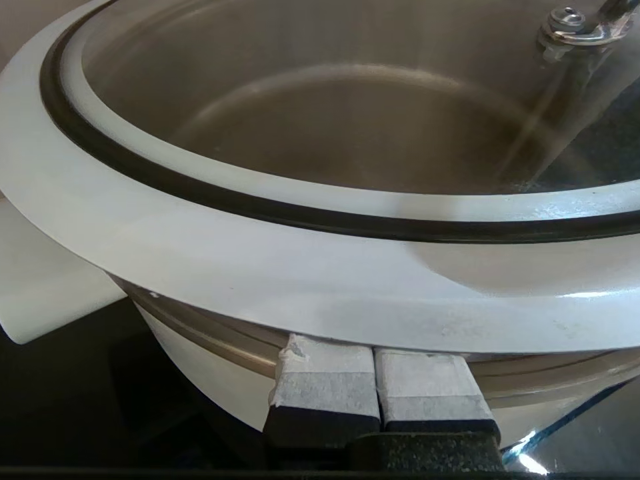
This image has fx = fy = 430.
Depth check: which is nearer the camera, pixel (7, 449) or pixel (137, 259)?
1: pixel (137, 259) 2: pixel (7, 449)

1

What's the range from the camera to pixel (170, 409)?
1: 22.7 cm 2: 13.0 cm

1

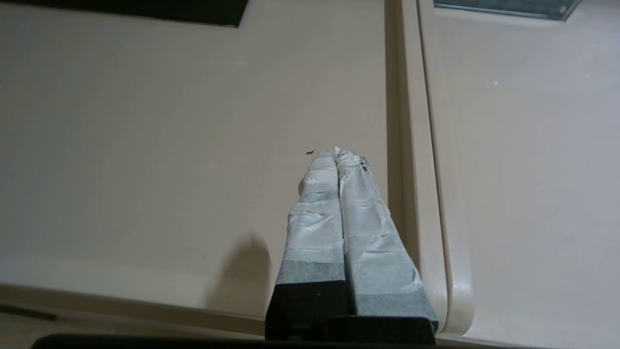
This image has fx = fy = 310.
Depth check: which is nearer the camera, pixel (142, 187) or pixel (81, 302)?
1: pixel (142, 187) 2: pixel (81, 302)

2

What's the range from the camera to pixel (505, 80)?
1: 52.2 cm 2: 30.0 cm 3: 17.2 cm

2

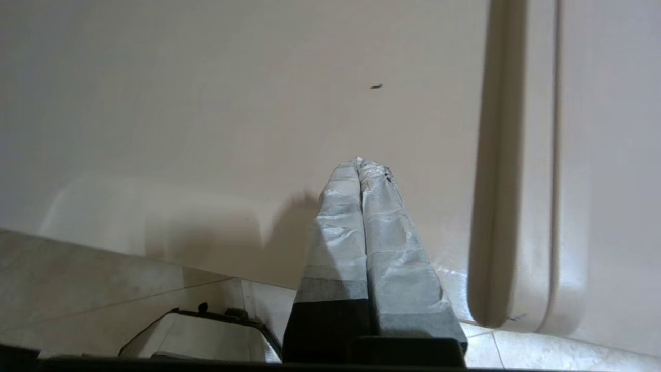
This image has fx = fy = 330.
Depth check: which is nearer the camera, pixel (234, 307) or pixel (299, 165)?
1: pixel (234, 307) 2: pixel (299, 165)

2

What's the range from the camera to pixel (397, 90)?
1: 20.0 cm 2: 10.6 cm

1

